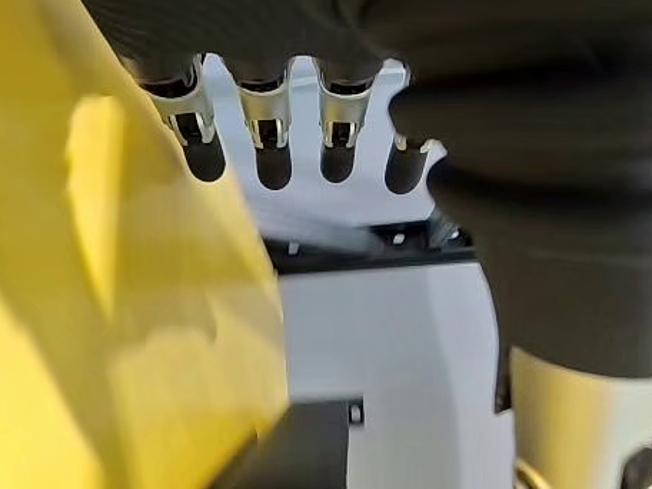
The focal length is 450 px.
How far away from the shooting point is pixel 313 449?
152mm

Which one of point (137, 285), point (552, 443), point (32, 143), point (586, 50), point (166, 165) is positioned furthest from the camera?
point (166, 165)

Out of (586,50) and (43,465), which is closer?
(586,50)

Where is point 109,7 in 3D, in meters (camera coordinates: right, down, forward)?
(-0.041, -0.044, 0.085)

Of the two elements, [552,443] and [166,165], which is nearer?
[552,443]

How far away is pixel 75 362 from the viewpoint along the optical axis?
0.100 metres

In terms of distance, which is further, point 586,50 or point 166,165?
point 166,165

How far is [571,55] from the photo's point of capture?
5.0cm

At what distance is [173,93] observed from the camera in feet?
0.419

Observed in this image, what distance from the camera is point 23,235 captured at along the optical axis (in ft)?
0.295

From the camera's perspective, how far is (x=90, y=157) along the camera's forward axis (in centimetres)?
12.1

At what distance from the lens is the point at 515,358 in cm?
7.1

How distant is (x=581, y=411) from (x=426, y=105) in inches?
1.93

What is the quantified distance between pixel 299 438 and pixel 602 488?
109 millimetres

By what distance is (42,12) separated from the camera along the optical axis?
0.111 meters

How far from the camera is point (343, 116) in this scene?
0.163 meters

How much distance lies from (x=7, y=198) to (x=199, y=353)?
4.38 inches

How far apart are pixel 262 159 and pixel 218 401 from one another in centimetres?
10.8

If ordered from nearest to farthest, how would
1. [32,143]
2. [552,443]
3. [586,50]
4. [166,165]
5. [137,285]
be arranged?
[586,50] < [552,443] < [32,143] < [137,285] < [166,165]

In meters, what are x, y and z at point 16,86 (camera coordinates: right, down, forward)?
(-0.067, -0.034, 0.095)

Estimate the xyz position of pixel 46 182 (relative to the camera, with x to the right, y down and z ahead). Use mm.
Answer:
(-64, -14, 100)

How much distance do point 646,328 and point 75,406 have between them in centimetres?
10.8

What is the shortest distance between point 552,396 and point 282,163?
13.9cm
